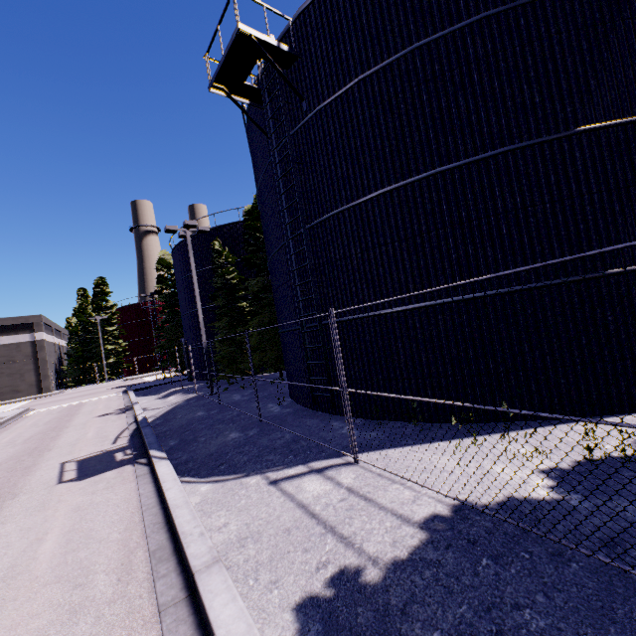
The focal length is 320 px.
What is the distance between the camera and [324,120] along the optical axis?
9.23 metres

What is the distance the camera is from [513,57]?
7062 millimetres

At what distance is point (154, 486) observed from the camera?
23.1 feet

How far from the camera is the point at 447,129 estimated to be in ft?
24.6

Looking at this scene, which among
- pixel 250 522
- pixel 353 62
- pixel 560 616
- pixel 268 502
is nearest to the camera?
pixel 560 616

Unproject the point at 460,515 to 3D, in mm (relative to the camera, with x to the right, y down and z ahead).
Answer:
(1929, 2668, 4301)

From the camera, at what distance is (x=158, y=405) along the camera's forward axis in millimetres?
19828

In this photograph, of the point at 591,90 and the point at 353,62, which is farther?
the point at 353,62

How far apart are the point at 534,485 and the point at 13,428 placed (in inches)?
1028

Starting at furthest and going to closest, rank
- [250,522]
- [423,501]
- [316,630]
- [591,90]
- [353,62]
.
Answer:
[353,62] → [591,90] → [250,522] → [423,501] → [316,630]

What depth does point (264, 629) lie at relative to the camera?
3.45 metres

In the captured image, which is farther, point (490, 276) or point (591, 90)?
point (591, 90)

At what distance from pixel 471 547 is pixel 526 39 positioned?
32.2 feet

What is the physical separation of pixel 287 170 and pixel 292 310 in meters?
4.66

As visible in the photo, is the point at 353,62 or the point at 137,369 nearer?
the point at 353,62

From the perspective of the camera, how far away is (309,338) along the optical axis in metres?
10.8

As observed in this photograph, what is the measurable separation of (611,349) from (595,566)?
5214 millimetres

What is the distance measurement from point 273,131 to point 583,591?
12104mm

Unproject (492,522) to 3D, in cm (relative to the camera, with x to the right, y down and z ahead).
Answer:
(223, 261, 407)

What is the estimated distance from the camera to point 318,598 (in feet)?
12.1

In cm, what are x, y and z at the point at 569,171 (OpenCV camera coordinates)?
(542, -315, 684)

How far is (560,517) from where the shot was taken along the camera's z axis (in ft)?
13.0

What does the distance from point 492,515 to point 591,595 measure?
47.1 inches
